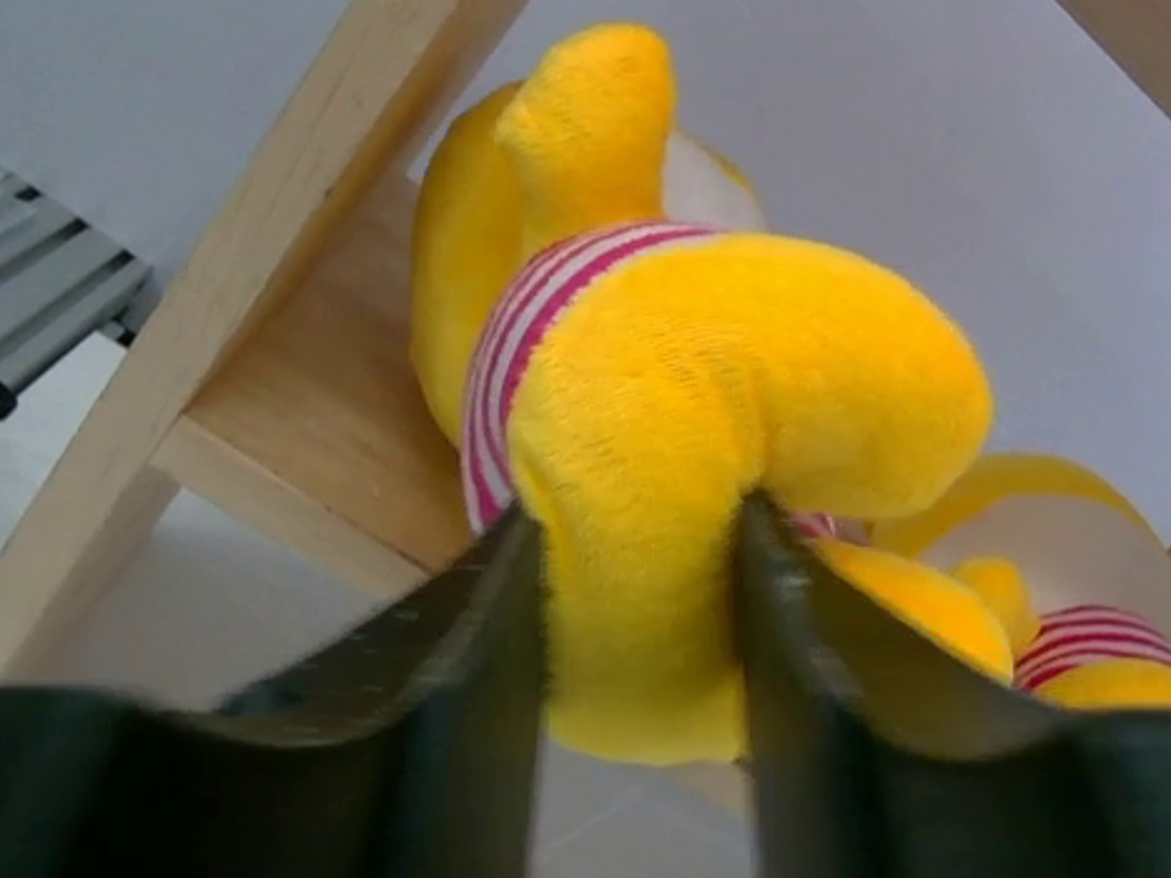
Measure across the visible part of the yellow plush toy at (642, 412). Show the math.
Actual size ≈ 8.1 cm
Edge pixels: (464, 479), (931, 304)
Apparent size = √((931 - 464)² + (479 - 304)²) = 499 px
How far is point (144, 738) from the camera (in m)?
0.038
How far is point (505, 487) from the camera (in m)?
0.148
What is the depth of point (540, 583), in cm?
13.1
